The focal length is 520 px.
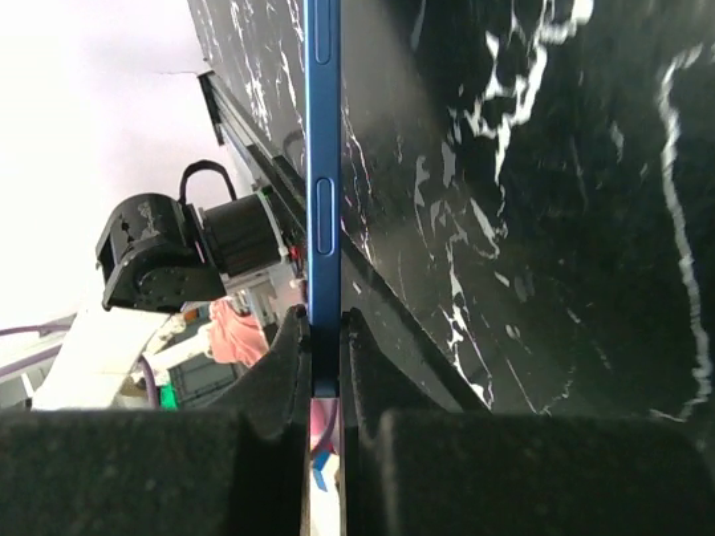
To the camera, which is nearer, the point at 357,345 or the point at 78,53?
the point at 357,345

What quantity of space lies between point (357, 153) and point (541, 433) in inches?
7.57

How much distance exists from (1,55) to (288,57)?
17.88 inches

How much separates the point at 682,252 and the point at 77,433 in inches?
3.59

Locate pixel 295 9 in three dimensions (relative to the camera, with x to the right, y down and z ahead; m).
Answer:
(-0.028, -0.114, 0.224)

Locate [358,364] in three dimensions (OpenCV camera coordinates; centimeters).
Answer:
(0.0, 1.9, 10.2)

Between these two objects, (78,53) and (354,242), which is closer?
(354,242)

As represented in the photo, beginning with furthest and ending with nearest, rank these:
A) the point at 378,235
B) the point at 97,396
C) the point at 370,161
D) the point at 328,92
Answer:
the point at 97,396 → the point at 378,235 → the point at 370,161 → the point at 328,92

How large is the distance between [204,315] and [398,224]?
1349 mm

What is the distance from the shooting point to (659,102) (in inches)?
3.17

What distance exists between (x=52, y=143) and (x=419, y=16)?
610 millimetres

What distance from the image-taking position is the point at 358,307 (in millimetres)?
328

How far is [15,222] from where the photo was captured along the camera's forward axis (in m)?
0.632

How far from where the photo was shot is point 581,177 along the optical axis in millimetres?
102

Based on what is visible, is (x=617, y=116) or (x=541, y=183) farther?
(x=541, y=183)

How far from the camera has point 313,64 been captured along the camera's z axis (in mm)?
103

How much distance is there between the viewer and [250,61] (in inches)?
13.83

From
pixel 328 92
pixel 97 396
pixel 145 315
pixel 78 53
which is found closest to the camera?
pixel 328 92

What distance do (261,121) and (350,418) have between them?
34.8 cm

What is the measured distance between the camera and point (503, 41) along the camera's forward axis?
0.354ft

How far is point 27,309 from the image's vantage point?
707 millimetres

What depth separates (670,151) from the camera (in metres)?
0.082

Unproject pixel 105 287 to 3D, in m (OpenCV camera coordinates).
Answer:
(-0.189, 0.014, 0.381)
